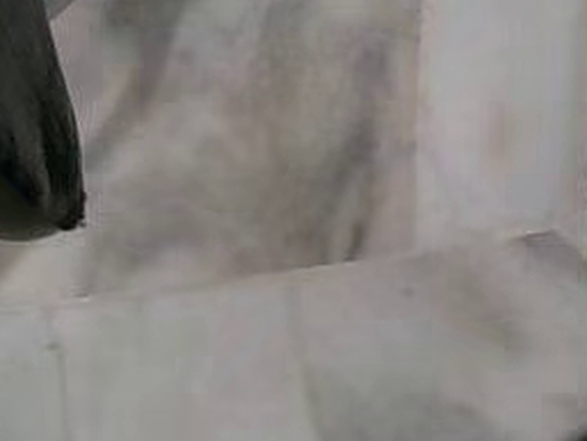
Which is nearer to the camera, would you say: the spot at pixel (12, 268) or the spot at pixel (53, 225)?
The spot at pixel (53, 225).
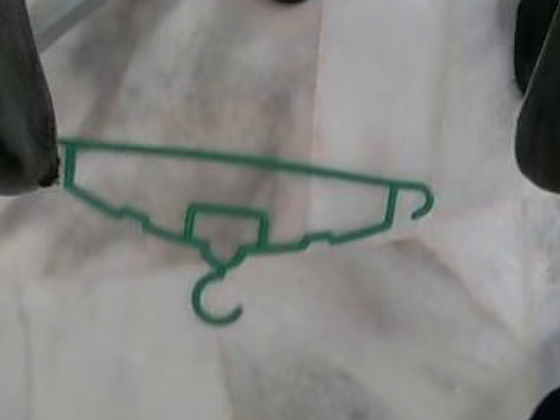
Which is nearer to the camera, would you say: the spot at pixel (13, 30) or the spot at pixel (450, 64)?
The spot at pixel (13, 30).
